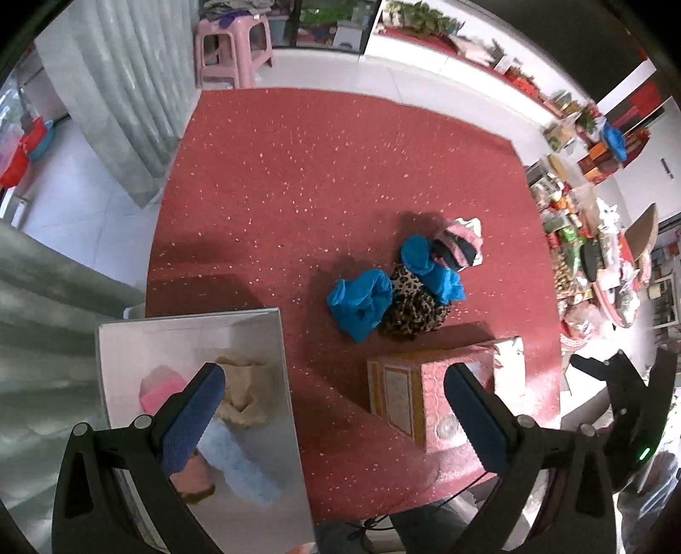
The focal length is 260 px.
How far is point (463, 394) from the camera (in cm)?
8.7
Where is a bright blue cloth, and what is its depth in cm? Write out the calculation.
Pixel: (358, 302)
Edge pixels: (338, 326), (383, 271)
Apparent size = sqrt((383 - 338)^2 + (326 - 271)^2) = 71 px
Physical size ≈ 8.5 cm
Depth = focal length * physical size / apparent size = 260 * 8.5 / 71 = 31.1 cm
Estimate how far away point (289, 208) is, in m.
0.349
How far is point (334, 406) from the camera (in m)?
0.307
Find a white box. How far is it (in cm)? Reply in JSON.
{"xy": [178, 343], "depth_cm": 28.3}
